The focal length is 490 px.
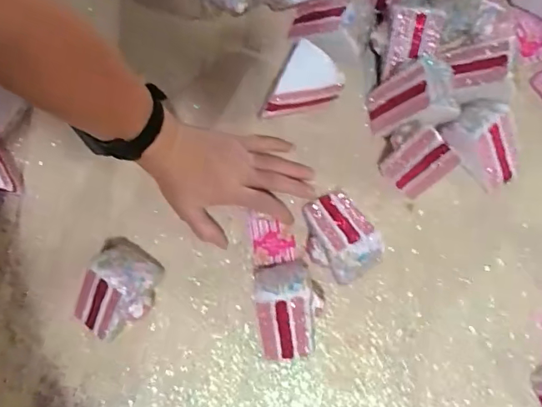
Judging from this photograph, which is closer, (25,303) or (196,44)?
(25,303)

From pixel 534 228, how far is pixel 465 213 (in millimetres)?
70

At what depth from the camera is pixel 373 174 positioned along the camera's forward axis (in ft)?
1.746

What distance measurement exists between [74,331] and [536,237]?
1.594 ft

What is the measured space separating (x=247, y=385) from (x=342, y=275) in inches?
5.92

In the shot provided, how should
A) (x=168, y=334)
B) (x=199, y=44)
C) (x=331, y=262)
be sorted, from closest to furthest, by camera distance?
(x=331, y=262) → (x=168, y=334) → (x=199, y=44)

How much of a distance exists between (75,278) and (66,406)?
124mm

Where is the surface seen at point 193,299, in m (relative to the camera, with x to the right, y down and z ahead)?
(-0.080, 0.099, 0.510)

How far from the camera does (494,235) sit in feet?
1.718

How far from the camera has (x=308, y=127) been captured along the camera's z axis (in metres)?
0.554

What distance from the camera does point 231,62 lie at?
55.3 centimetres

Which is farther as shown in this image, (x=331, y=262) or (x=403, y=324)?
(x=403, y=324)

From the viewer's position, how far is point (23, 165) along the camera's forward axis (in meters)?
0.527

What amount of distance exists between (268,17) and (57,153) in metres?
0.277

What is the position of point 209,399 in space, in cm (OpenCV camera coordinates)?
(-6.1, 19.5, 49.3)

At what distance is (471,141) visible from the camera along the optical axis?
18.96 inches

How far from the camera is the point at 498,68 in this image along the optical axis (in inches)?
19.15

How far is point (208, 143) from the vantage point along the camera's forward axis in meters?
0.510

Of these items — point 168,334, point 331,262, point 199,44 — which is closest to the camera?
point 331,262

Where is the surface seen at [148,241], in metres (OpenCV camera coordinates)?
(-0.127, 0.040, 0.516)

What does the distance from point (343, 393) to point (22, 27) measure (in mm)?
419

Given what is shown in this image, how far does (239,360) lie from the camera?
503 millimetres

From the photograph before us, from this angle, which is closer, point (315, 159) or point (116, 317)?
point (116, 317)
